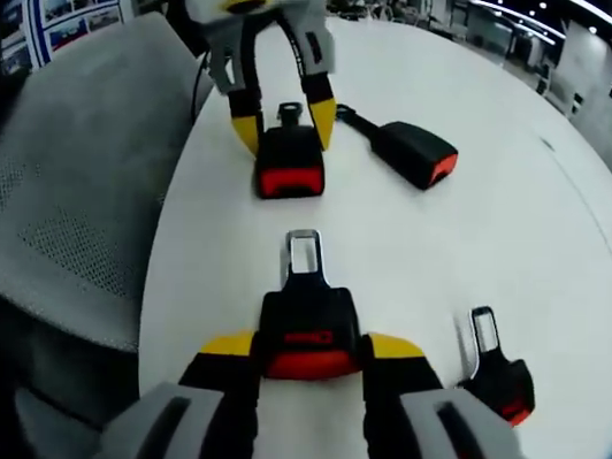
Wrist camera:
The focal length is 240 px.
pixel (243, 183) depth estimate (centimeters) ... 20.2
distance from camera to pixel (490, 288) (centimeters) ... 13.9
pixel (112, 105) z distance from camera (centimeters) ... 16.0
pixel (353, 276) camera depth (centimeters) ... 15.1
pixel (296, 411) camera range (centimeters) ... 10.4
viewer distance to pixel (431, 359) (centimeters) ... 11.7
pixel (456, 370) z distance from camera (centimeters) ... 11.0
